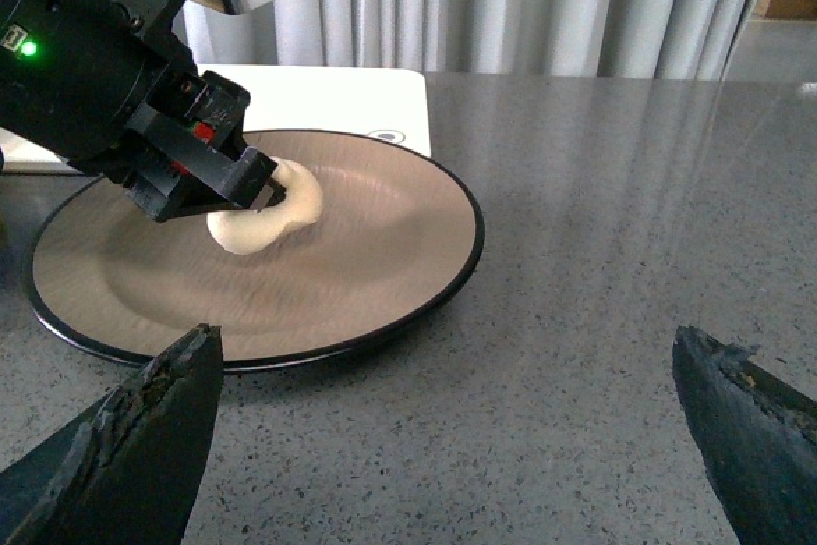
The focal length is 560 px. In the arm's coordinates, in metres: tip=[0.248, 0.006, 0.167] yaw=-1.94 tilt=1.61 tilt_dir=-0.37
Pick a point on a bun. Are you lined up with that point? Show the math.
Bun: at (273, 219)
Where the gripper would land, going straight down: below the picture
Error right in the picture ≈ -0.071 m
Error up in the picture ≈ 0.174 m
Picture right, in the arm's axes = (cos(yaw), sin(yaw)) = (cos(-1.94), sin(-1.94)) = (-0.361, -0.933)
Picture up, in the arm's axes = (-sin(yaw), cos(yaw)) = (0.933, -0.361)
Move = error right * picture right + error up * picture up = -0.071 * (-0.361, -0.933) + 0.174 * (0.933, -0.361) = (0.188, 0.003) m
Goal = tip + move = (0.248, 0.006) + (0.188, 0.003) = (0.436, 0.009) m
Length of the move = sqrt(0.188^2 + 0.003^2) = 0.188 m
Lined up (within 0.02 m)? 0.188 >= 0.02, so no
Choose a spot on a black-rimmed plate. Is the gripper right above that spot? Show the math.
Black-rimmed plate: at (391, 252)
Where the gripper would land, going straight down: below the picture
Error right in the picture ≈ -0.011 m
Error up in the picture ≈ 0.178 m
Picture right, in the arm's axes = (cos(yaw), sin(yaw)) = (cos(-1.94), sin(-1.94)) = (-0.361, -0.933)
Picture up, in the arm's axes = (-sin(yaw), cos(yaw)) = (0.933, -0.361)
Move = error right * picture right + error up * picture up = -0.011 * (-0.361, -0.933) + 0.178 * (0.933, -0.361) = (0.170, -0.054) m
Goal = tip + move = (0.248, 0.006) + (0.170, -0.054) = (0.418, -0.048) m
Length of the move = sqrt(0.170^2 + (-0.054)^2) = 0.178 m
Lined up (within 0.02 m)? 0.178 >= 0.02, so no
